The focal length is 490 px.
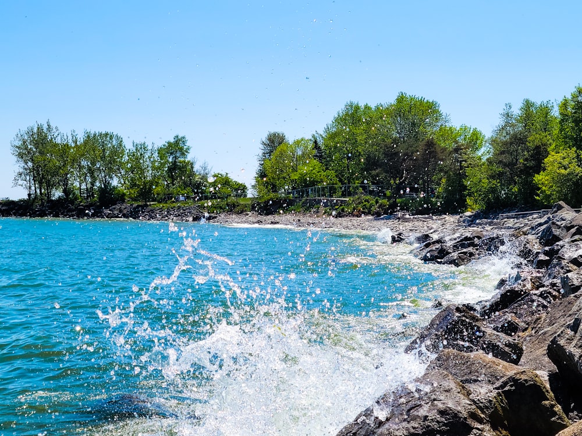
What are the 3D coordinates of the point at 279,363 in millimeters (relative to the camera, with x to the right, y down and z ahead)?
(-240, 3066, 10336)

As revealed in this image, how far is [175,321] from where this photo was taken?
14102 mm

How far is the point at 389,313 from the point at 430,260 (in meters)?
11.5

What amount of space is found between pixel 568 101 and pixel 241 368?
146 feet

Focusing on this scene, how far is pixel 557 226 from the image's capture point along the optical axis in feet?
65.4

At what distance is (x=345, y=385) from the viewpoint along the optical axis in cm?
861

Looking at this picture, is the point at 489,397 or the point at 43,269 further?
the point at 43,269

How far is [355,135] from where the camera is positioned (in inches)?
3127

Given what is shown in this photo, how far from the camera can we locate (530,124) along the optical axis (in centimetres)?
5856

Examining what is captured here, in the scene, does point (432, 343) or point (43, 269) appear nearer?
point (432, 343)

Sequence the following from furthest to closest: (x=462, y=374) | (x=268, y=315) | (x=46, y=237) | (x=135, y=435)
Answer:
1. (x=46, y=237)
2. (x=268, y=315)
3. (x=135, y=435)
4. (x=462, y=374)

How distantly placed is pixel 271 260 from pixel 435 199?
34.9 meters

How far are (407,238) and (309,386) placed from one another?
28.4 meters

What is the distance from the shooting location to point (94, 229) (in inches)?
2351

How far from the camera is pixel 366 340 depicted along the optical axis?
11625 millimetres

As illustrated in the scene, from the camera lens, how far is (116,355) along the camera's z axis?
11133 mm

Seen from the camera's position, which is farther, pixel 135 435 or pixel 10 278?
pixel 10 278

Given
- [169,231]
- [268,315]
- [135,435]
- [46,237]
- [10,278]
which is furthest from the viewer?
[169,231]

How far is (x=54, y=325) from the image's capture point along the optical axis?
13.7 metres

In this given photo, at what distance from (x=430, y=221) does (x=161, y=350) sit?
38416mm

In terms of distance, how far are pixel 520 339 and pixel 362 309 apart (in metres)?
6.79

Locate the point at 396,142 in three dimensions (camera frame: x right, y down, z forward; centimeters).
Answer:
(1398, -1006, 6481)

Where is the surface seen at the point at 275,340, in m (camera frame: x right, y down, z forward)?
(-0.38, 3.02, 12.05)
